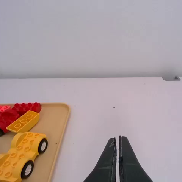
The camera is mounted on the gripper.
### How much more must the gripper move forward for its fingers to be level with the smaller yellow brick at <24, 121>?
20.0 cm

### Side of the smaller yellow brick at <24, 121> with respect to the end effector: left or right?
left

